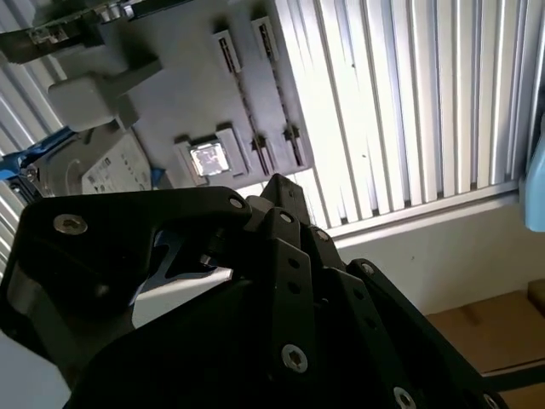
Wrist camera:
**Question:** Let me know the depth of the spot at pixel (296, 66). Measure in inches. Digits only.
**Answer:** 12.8

**Question:** Let me know the depth of the spot at pixel (316, 336). Measure in inches. Digits only.
**Answer:** 2.9

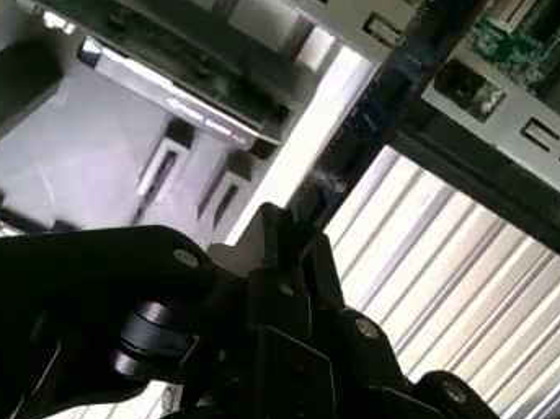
**Question:** Let me know the depth of the spot at pixel (311, 209). Measure in inches. Digits only.
**Answer:** 5.9

**Question:** Let me know the depth of the spot at pixel (544, 405). Measure in inches. Digits only.
**Answer:** 17.2

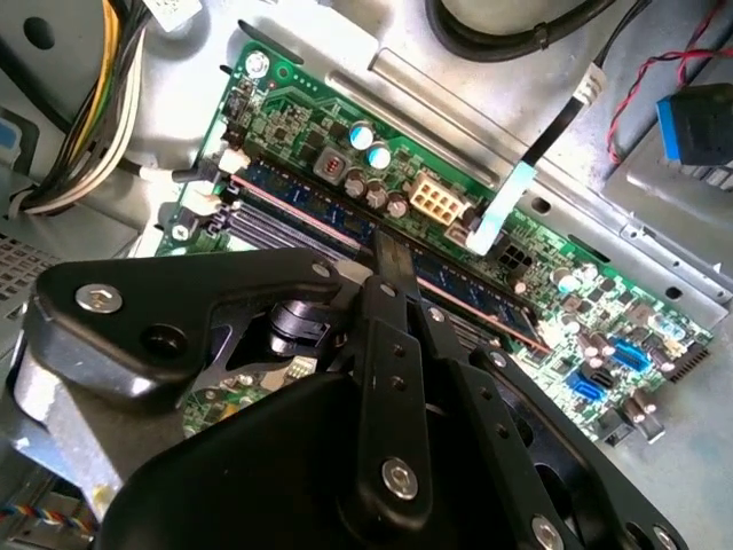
**Question:** Let me know the depth of the spot at pixel (58, 232). Measure in inches. Digits only.
**Answer:** 6.5

**Question:** Let me know the depth of the spot at pixel (71, 360). Measure in inches. Digits only.
**Answer:** 2.5

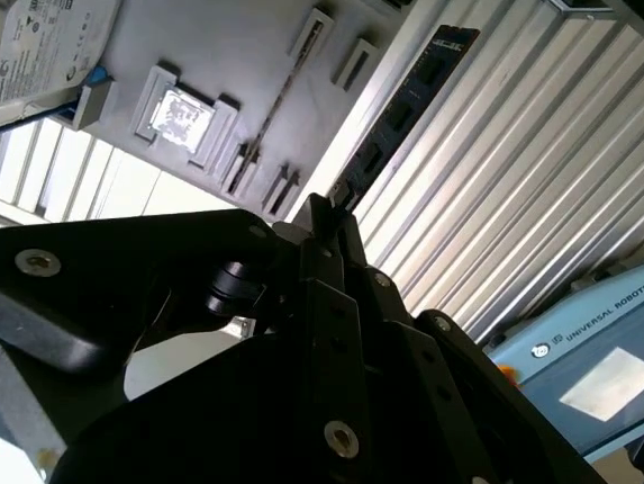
**Question:** Let me know the depth of the spot at pixel (326, 333). Measure in inches. Digits only.
**Answer:** 3.3

**Question:** Let me know the depth of the spot at pixel (482, 242). Measure in inches. Digits only.
**Answer:** 15.6

